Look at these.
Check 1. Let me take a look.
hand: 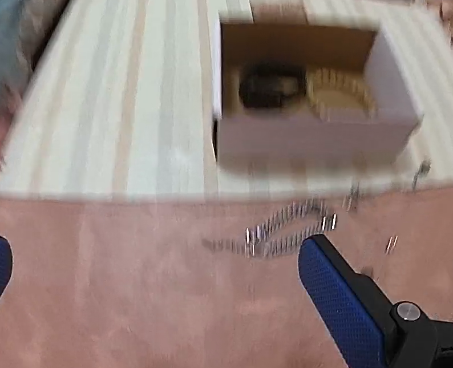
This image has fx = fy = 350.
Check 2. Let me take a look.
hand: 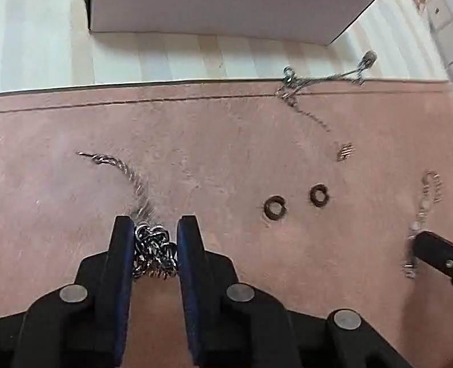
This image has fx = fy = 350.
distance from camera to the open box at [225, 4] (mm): 183
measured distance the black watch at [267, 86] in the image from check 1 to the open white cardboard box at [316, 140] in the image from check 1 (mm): 73
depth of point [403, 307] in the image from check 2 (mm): 223
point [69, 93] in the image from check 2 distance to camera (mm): 171
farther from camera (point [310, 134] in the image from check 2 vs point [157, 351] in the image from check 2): point [310, 134] in the image from check 2
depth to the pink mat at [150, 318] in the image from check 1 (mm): 258
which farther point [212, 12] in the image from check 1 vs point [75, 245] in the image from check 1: point [212, 12] in the image from check 1
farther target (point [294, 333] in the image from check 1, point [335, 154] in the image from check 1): point [335, 154] in the image from check 1
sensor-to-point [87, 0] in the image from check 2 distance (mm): 156
